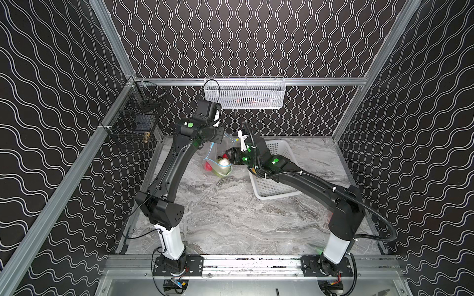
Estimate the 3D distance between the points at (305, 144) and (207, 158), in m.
0.71
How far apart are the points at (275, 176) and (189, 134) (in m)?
0.28
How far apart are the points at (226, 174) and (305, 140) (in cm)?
62.8
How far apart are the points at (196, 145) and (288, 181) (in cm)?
29.4
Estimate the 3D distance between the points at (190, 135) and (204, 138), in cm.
5.7
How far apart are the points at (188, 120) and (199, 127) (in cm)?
4.4
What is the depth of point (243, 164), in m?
0.73
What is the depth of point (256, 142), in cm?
60.4
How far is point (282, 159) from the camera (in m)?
0.60
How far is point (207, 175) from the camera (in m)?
1.05
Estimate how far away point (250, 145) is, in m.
0.59
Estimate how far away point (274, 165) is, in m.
0.59
